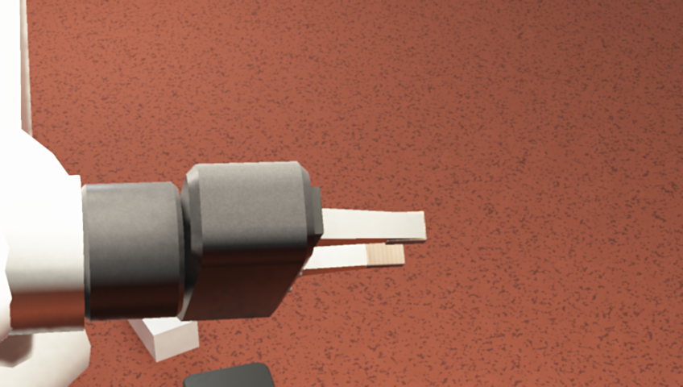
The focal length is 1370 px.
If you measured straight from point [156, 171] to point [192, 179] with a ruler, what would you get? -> Roughly 0.82 m.
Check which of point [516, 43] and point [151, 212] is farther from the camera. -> Point [516, 43].
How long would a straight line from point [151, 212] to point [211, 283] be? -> Roughly 0.05 m.
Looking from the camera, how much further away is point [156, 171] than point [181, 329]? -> Roughly 0.25 m.
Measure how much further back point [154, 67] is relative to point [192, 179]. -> Roughly 0.99 m.
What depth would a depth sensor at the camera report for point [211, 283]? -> Roughly 0.69 m.
